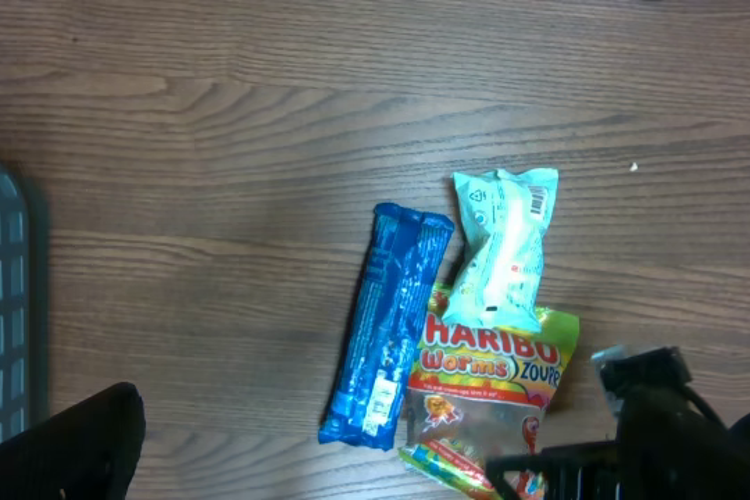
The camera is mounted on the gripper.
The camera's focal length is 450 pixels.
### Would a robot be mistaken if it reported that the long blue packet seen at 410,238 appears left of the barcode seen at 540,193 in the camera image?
no

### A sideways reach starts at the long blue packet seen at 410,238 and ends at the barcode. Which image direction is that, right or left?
right

